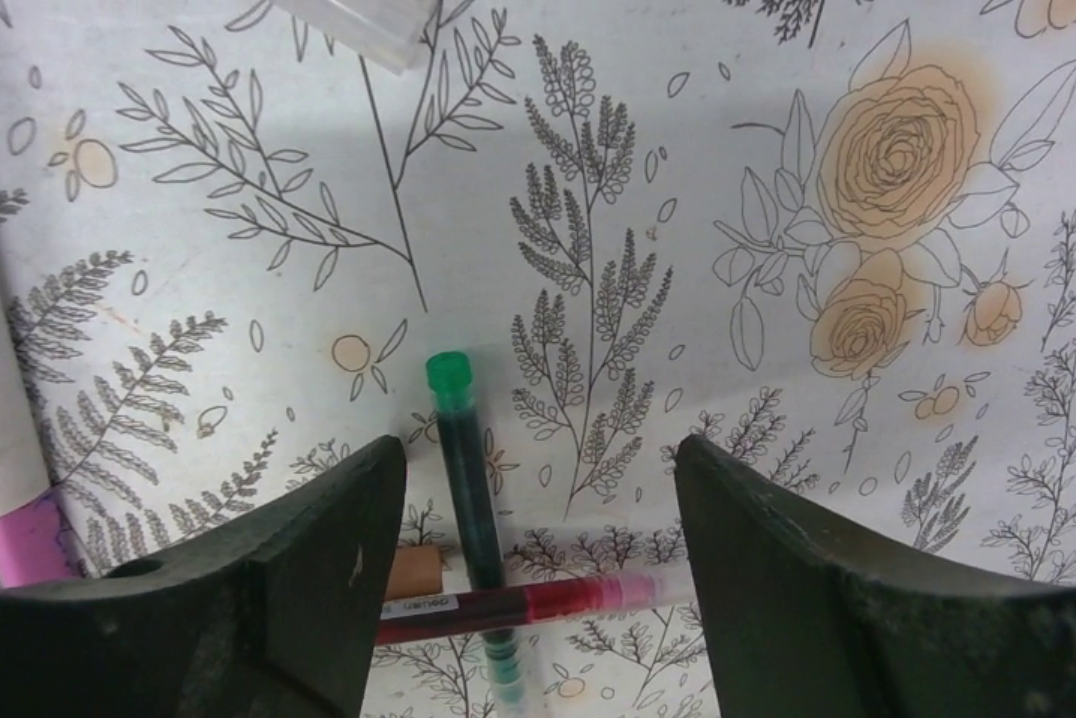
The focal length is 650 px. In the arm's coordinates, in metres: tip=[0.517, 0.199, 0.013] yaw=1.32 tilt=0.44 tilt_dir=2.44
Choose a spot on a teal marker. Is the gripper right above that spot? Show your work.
Teal marker: pixel (450, 378)
Going straight down, the gripper lands at: (532, 427)
Error right in the picture ≈ -0.018 m
Error up in the picture ≈ 0.019 m
Picture right, in the arm's axes = (cos(yaw), sin(yaw)) = (cos(1.32), sin(1.32)) = (0.248, 0.969)
Picture up, in the arm's axes = (-sin(yaw), cos(yaw)) = (-0.969, 0.248)
Move = error right × picture right + error up × picture up = -0.018 × (0.248, 0.969) + 0.019 × (-0.969, 0.248) = (-0.023, -0.013) m
Goal = tip + move = (0.517, 0.199) + (-0.023, -0.013) = (0.494, 0.186) m
Distance to move = √((-0.023)² + (-0.013)²) = 0.026 m
Lined up (within 0.02 m)? 0.026 ≥ 0.02, so no
